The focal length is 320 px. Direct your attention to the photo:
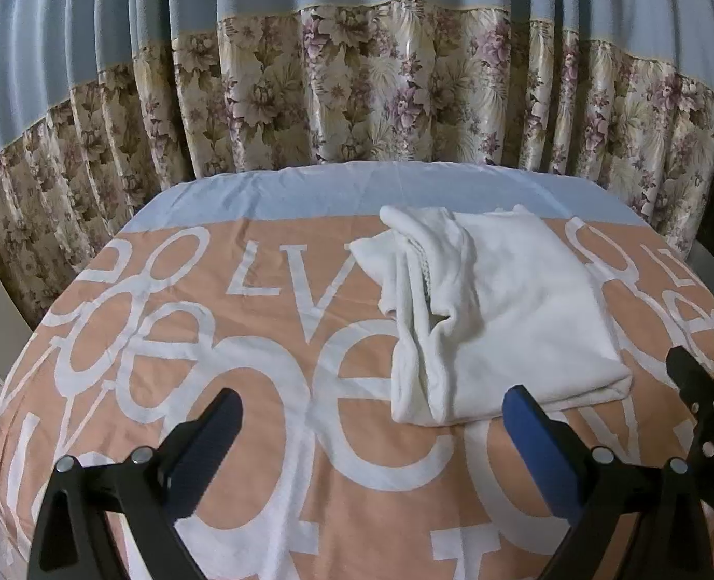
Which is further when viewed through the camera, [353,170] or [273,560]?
[353,170]

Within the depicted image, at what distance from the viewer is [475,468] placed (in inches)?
6.61

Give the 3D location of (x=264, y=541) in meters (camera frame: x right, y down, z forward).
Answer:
(-0.056, 0.146, 0.137)

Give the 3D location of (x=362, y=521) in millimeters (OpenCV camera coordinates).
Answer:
(1, 133, 149)

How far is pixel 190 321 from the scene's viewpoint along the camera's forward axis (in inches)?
11.43

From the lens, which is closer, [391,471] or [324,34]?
[391,471]

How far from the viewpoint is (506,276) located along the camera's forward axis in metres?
0.255

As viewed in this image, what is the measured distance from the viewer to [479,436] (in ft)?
0.609

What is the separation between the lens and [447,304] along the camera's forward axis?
21.9 centimetres

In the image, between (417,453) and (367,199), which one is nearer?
(417,453)

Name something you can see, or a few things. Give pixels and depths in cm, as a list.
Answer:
- white garment (500, 312): 23.8 cm

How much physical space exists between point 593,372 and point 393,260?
0.226m

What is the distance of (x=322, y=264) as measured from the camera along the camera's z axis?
14.03 inches

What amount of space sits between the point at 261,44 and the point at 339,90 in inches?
9.88

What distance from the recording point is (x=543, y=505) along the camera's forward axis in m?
0.138

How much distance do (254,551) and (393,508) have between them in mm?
88

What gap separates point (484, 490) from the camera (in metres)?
0.155

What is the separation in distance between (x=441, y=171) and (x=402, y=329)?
46.2 centimetres
